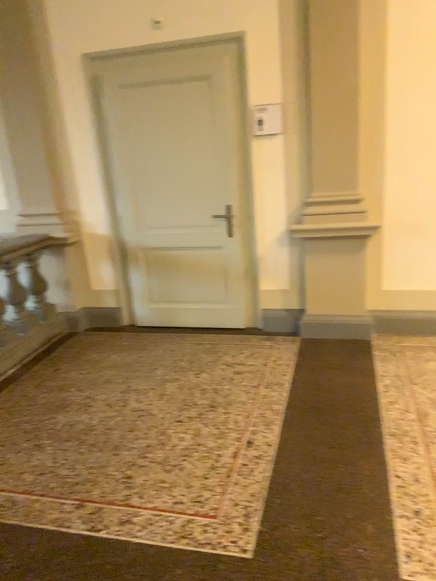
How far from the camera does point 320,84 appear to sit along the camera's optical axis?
340 cm

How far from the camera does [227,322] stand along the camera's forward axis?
4.17 metres

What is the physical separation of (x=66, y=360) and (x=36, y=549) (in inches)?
75.9

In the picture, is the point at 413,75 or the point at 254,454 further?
the point at 413,75

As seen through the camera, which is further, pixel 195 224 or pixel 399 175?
pixel 195 224

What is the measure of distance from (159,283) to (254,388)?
1.48 meters

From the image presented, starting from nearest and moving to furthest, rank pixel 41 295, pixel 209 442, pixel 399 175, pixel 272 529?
pixel 272 529 → pixel 209 442 → pixel 399 175 → pixel 41 295

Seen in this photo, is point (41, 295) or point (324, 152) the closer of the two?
point (324, 152)

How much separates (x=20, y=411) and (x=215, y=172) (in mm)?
2222

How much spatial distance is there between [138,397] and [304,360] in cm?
119

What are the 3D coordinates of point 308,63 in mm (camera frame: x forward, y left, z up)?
(3365, -642, 1543)

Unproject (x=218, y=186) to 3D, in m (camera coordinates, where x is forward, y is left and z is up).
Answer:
(3.83, -0.01, 0.78)

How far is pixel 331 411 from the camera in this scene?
9.14 feet

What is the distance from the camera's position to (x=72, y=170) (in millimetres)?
4121

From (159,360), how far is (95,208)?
1472 mm

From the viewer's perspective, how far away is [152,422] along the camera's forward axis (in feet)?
9.30

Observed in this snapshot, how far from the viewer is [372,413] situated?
273 centimetres

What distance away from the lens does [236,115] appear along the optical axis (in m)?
3.64

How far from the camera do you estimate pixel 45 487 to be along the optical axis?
2.35 metres

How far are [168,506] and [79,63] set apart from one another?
3329 mm

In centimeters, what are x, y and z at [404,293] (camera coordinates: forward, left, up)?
(379, -147, -7)

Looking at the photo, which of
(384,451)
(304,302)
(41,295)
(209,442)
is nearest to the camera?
(384,451)

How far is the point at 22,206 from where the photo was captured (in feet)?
13.8
